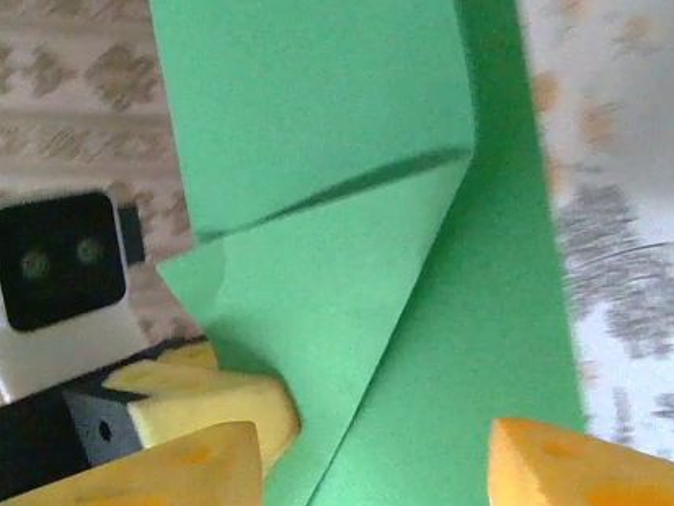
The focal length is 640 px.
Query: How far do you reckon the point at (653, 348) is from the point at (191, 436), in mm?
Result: 206 millimeters
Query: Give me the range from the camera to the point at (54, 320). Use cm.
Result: 21.0 centimeters
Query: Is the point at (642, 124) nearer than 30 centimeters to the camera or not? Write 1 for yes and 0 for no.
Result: 1
